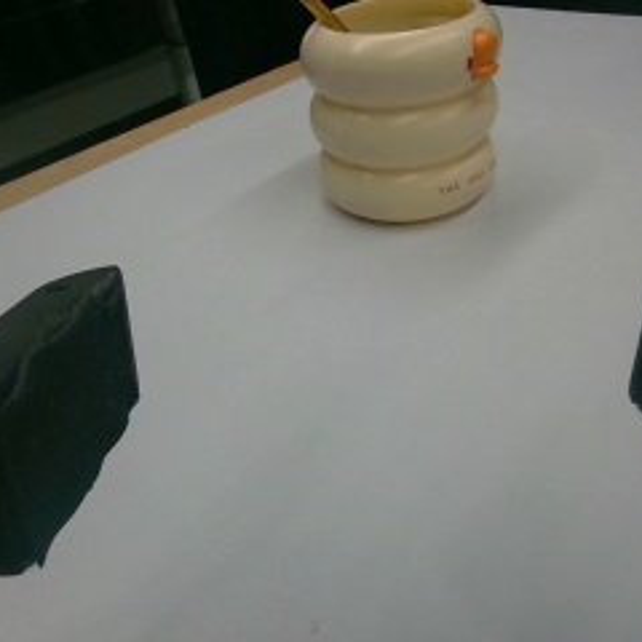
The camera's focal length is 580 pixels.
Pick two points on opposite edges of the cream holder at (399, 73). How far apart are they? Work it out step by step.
Actual size ≈ 9.6 cm
Opposite edges: (311, 111), (496, 111)
Apparent size = 496 − 311 = 185 px
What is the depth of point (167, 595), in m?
0.178
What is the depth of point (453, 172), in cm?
30.7
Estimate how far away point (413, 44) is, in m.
0.264
